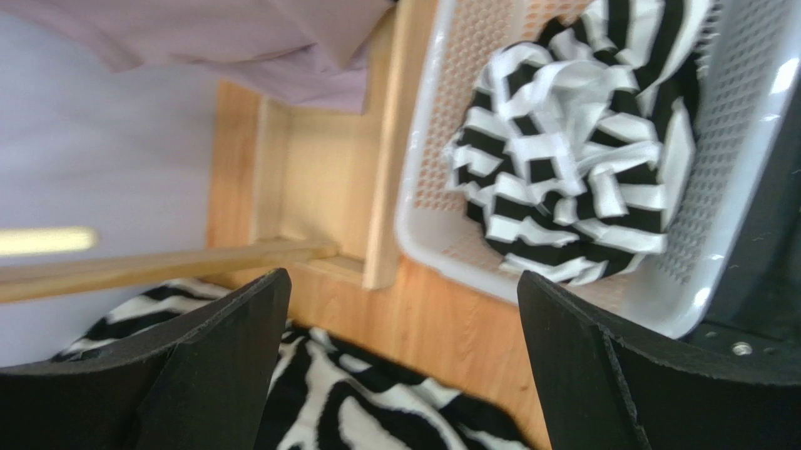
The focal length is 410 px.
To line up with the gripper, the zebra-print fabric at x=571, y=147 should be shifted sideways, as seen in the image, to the left.
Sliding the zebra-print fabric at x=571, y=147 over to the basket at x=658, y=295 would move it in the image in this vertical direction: down.
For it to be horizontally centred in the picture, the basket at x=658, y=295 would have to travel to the left.
